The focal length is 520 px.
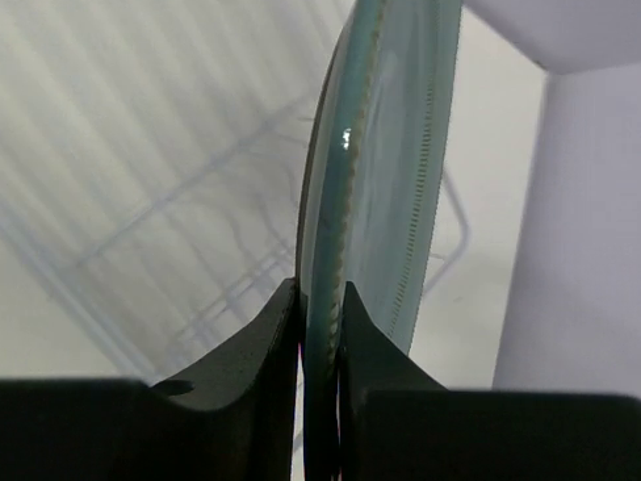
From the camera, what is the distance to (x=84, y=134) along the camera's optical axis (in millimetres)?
378

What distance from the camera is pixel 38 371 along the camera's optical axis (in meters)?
0.376

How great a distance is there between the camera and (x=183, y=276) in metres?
0.435

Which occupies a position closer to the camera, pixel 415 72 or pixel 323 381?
pixel 323 381

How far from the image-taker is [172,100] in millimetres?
415

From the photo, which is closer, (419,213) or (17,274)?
(419,213)

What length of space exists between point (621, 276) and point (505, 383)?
0.233 metres

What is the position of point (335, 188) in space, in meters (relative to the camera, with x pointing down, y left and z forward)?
(-0.011, -0.003, 0.105)

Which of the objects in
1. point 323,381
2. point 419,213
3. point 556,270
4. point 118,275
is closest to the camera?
point 323,381

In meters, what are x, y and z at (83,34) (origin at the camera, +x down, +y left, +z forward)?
(-0.149, 0.171, 0.371)

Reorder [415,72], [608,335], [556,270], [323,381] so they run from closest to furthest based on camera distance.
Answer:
[323,381] → [415,72] → [608,335] → [556,270]

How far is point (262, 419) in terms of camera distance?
0.076 meters

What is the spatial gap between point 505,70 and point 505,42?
0.037m

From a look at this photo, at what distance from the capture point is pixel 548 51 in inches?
28.14

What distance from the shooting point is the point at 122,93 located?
0.392 metres

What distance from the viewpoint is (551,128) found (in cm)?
78.5

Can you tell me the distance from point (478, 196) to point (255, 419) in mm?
648

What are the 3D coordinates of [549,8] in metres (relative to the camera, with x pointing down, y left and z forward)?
(-0.285, -0.282, 0.608)

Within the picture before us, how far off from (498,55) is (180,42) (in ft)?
1.463

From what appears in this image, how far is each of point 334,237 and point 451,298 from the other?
0.580 metres

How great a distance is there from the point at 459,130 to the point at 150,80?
38.6 cm

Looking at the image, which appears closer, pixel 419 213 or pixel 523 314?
pixel 419 213

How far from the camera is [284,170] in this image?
1.595 feet
